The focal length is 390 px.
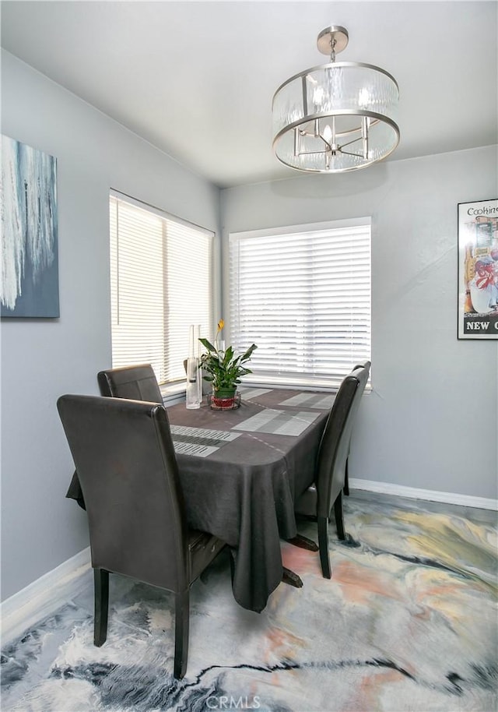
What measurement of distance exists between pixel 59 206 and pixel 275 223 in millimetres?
1909

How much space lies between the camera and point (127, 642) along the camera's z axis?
1.64 meters

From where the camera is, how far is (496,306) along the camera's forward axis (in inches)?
108

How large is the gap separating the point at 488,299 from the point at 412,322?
1.71 ft

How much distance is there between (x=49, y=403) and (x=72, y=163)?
50.9 inches

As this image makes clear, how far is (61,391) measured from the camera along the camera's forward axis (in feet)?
6.82

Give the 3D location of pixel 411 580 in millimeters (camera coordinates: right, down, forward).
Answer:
(847, 1172, 2031)

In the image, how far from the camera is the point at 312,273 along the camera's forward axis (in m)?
3.35

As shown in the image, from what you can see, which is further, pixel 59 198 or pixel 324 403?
pixel 324 403

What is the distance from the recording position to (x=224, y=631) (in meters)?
1.69

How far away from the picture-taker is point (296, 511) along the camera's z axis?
2021mm

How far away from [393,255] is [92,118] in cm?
225

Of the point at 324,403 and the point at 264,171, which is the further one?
the point at 264,171

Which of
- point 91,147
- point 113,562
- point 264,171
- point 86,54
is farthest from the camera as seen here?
point 264,171

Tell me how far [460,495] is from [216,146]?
3119mm

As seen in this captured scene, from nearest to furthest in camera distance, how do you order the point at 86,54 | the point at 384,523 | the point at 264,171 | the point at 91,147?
the point at 86,54, the point at 91,147, the point at 384,523, the point at 264,171

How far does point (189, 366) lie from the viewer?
2.44 metres

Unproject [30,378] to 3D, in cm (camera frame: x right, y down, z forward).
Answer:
(-107, 11, 191)

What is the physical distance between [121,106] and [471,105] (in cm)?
201

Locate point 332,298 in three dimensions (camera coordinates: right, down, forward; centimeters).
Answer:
(71, -48, 329)

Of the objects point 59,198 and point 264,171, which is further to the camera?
point 264,171

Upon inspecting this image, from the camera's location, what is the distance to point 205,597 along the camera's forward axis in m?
1.90

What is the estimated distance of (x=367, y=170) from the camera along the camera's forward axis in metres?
3.07
